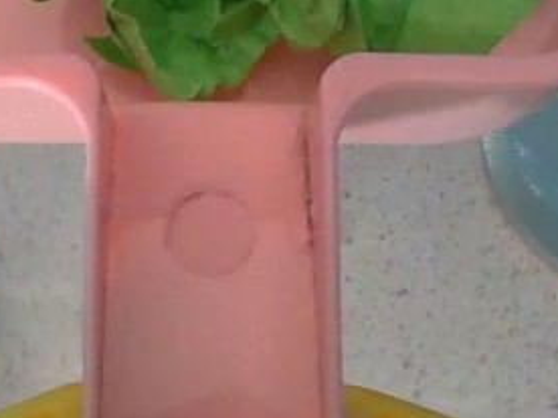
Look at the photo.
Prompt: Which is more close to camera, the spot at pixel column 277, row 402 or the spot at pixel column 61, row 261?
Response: The spot at pixel column 277, row 402

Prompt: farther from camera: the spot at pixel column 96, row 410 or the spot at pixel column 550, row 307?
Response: The spot at pixel column 550, row 307

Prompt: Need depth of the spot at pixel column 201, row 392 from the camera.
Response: 8.2 centimeters

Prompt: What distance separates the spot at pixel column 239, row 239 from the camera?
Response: 8.7 centimeters

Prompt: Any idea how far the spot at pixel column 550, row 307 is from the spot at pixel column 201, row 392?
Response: 43.5 centimeters

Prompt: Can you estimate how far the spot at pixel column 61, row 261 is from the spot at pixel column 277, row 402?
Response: 48.0 centimeters

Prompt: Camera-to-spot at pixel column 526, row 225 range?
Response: 48.9 centimeters

